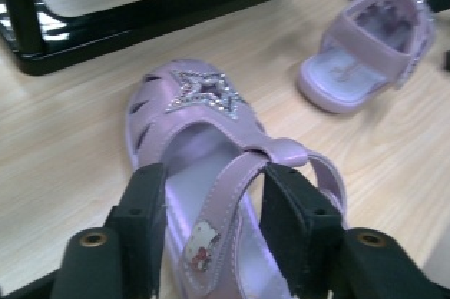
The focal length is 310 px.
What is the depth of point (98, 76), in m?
0.207
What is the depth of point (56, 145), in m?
0.176
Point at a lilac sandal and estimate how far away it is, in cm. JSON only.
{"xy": [377, 40], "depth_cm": 19.3}
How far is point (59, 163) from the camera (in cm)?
17.1
